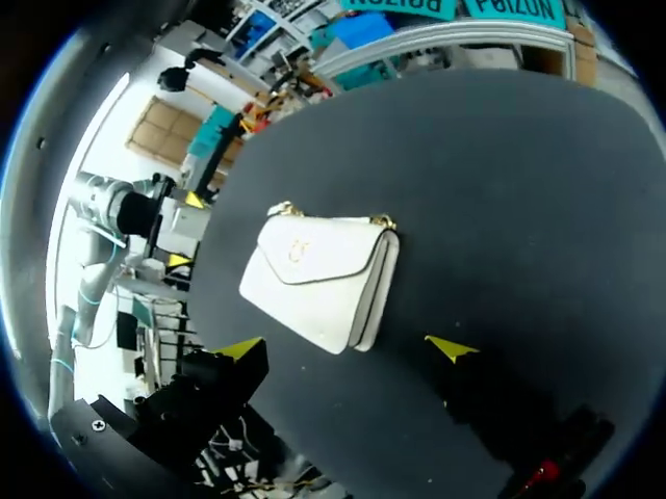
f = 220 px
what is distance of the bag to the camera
That's 219 millimeters.
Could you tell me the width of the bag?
Maybe 133 millimeters.
